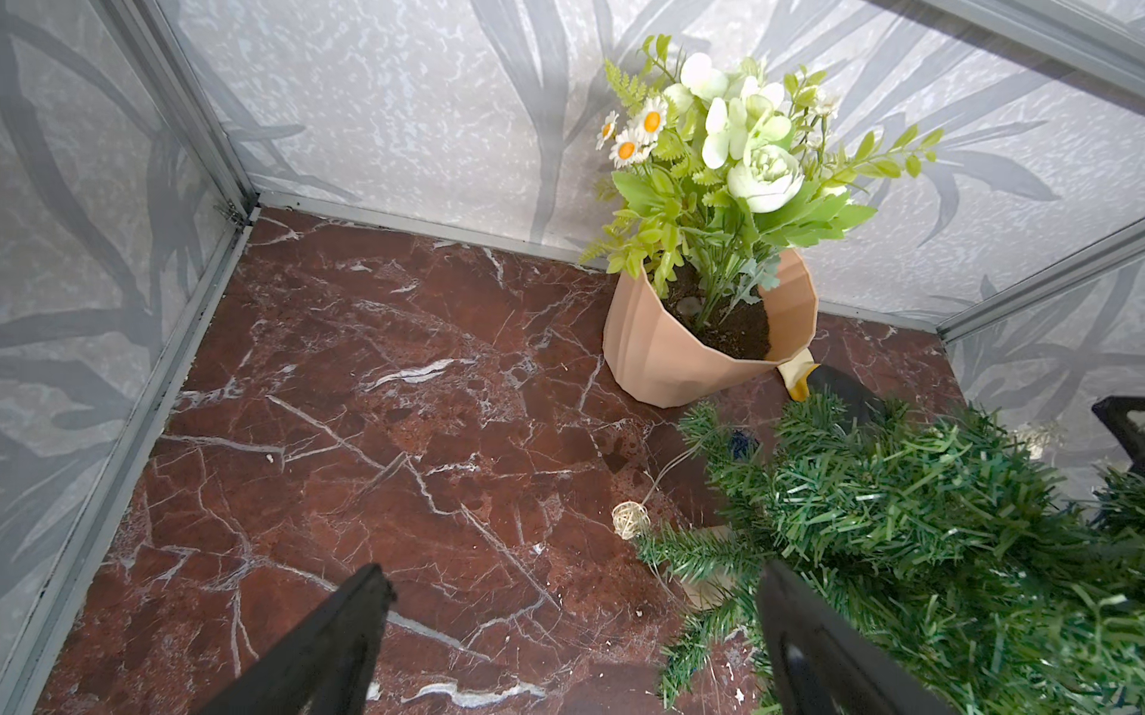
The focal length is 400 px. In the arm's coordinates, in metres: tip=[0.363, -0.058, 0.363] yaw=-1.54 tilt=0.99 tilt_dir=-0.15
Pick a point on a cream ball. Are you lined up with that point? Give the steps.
Cream ball: at (630, 518)
Going straight down, the gripper lands at: (476, 588)
Offset right in the image ≈ 0.119 m
Offset up in the image ≈ 0.049 m
Image right, in the arm's axes = (cos(yaw), sin(yaw)) = (cos(-1.54), sin(-1.54)) = (0.031, -1.000)
Image up, in the arm's axes = (-sin(yaw), cos(yaw)) = (1.000, 0.031)
Move = offset right × image right + offset up × image up = 0.119 × (0.031, -1.000) + 0.049 × (1.000, 0.031) = (0.053, -0.117) m
Target = tip + move = (0.363, -0.058) + (0.053, -0.117) = (0.416, -0.175) m
Distance to move = √(0.053² + (-0.117)²) = 0.128 m
Lined up (within 0.02 m)? 0.128 ≥ 0.02, so no
